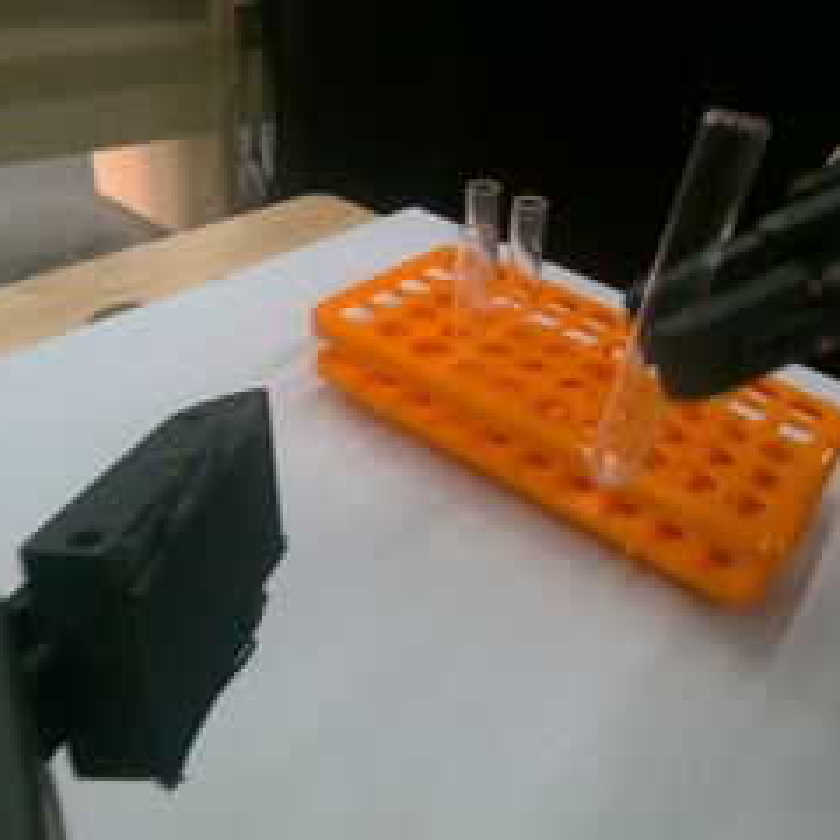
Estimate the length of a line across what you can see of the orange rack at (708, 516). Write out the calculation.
Physical size ≈ 23.9 cm
Edges: (351, 292), (808, 520)
Apparent size = √((808 - 351)² + (520 - 292)²) = 511 px
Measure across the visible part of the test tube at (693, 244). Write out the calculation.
Physical size ≈ 10.1 cm
Edges: (609, 487), (739, 114)
Apparent size = √((739 - 609)² + (487 - 114)²) = 395 px
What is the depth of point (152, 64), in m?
1.54
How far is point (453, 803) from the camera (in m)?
0.23
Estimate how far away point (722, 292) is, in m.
0.20
